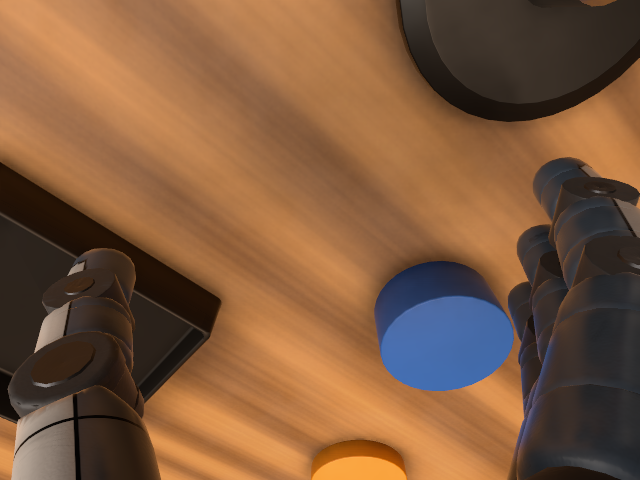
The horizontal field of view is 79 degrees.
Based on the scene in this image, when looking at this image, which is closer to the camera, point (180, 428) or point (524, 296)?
point (524, 296)

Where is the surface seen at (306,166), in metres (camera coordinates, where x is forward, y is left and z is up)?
(0.179, 0.006, 0.034)

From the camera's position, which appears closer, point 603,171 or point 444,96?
point 444,96

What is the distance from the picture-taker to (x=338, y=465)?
0.909 feet

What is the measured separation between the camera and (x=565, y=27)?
0.451ft

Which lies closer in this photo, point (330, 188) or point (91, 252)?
point (91, 252)

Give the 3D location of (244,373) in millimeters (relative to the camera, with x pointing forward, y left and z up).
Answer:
(249, 48, -86)

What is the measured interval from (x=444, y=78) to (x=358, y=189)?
6.0 centimetres

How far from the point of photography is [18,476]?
0.066 m

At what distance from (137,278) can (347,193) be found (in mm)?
109

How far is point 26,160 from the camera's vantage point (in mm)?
179

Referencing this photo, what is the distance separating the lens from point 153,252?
0.203m

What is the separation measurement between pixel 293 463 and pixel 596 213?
0.952 ft

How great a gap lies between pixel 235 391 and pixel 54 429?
7.84 inches

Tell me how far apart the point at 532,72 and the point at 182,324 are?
0.209m

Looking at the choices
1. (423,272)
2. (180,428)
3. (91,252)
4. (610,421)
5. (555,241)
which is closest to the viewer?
(610,421)

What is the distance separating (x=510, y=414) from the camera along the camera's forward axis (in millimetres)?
267

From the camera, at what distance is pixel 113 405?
0.254 feet

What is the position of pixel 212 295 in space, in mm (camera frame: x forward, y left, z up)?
(214, 59, -31)

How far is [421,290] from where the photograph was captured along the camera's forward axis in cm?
18.7

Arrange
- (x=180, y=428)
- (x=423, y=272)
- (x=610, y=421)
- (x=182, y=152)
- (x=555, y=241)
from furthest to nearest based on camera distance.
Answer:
(x=180, y=428)
(x=423, y=272)
(x=182, y=152)
(x=555, y=241)
(x=610, y=421)

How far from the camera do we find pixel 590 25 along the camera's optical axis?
0.450 feet

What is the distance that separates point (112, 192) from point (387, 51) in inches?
5.53
